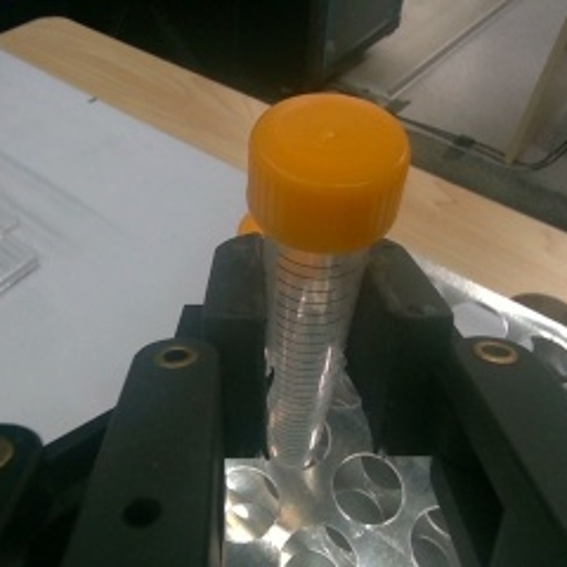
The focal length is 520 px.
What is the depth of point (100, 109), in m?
0.386
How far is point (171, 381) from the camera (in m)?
0.067
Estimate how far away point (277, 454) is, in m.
0.140
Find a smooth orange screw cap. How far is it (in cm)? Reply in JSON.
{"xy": [327, 140], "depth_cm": 6.4}
